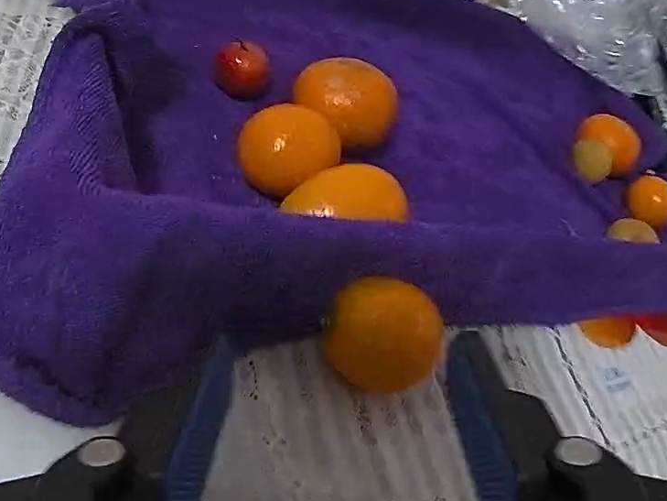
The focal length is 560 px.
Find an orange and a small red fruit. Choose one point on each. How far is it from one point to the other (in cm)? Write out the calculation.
Orange: pixel (284, 146), depth ≈ 17.9 cm
Small red fruit: pixel (243, 70), depth ≈ 21.6 cm
Difference in the image plane ≈ 3.9 cm
Depth difference = 21.6 − 17.9 = 3.7 cm
Total distance = √(difference in the image plane² + depth difference²) = √(3.9² + 3.7²) = 5.4 cm
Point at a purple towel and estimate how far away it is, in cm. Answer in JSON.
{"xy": [126, 241], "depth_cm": 12.2}
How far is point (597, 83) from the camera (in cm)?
35.5
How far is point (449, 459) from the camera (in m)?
0.152
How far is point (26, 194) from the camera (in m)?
0.123
